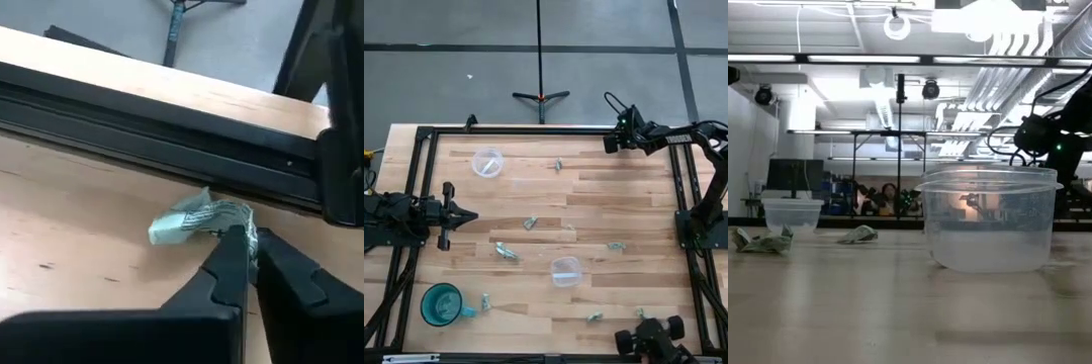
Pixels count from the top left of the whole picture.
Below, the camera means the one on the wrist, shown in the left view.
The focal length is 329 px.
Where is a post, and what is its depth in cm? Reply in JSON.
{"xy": [361, 111], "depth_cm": 7.9}
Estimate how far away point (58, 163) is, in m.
0.12
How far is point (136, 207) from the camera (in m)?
0.11
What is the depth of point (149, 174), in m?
0.12
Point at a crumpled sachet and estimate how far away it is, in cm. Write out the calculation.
Position in the image: (195, 220)
Opposite edges: (162, 215), (252, 220)
Size in the image = √((252 - 162)² + (220 - 215)²) = 90 px
Real size ≈ 2.9 cm
Distance = focal length × real size / size in the image = 329 × 2.9 / 90 = 10.6 cm
